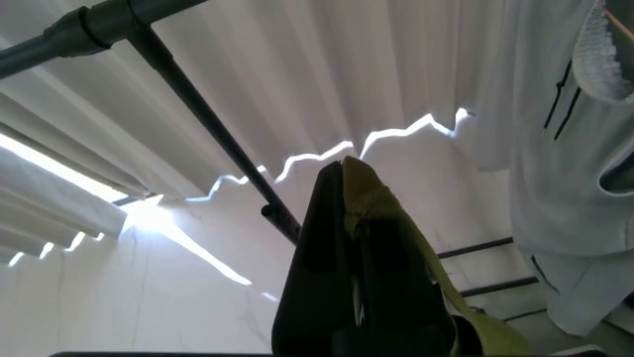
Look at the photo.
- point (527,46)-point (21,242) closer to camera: point (527,46)
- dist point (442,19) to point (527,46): 0.7 m
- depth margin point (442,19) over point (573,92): 0.6 m
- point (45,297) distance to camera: 1.6 m
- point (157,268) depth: 1.5 m
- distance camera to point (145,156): 1.4 m
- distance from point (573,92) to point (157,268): 1.6 m
